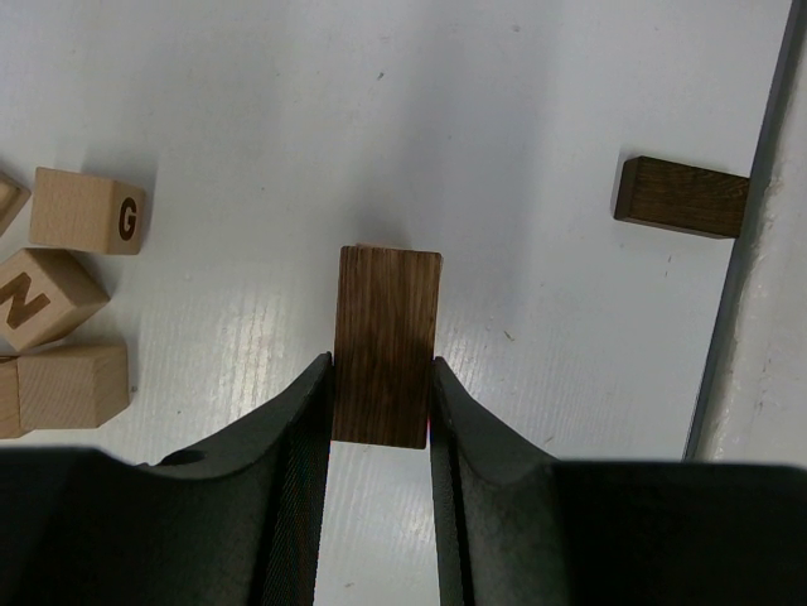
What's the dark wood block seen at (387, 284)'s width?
about 0.029 m
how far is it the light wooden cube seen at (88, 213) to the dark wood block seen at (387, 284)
about 0.129 m
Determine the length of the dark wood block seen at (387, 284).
about 0.059 m
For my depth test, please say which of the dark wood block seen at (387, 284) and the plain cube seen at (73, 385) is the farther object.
the plain cube
